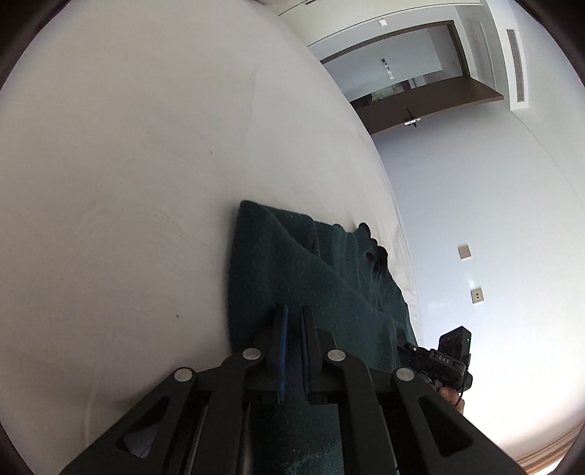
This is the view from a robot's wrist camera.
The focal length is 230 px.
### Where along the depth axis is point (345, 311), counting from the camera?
From the lens, point (345, 311) is about 7.2 inches away.

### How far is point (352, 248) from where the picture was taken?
Point (352, 248) lies at roughly 9.9 inches from the camera.

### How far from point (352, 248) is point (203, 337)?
The segment joining point (203, 337) and point (352, 248) has a length of 7.9 inches.

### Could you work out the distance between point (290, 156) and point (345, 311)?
The straight-line distance between point (290, 156) and point (345, 311) is 5.9 inches.

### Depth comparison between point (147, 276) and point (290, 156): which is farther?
Of point (147, 276) and point (290, 156), the one sitting further away is point (290, 156).

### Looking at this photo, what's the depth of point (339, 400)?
The distance from the camera to point (339, 400) is 2.5 inches.

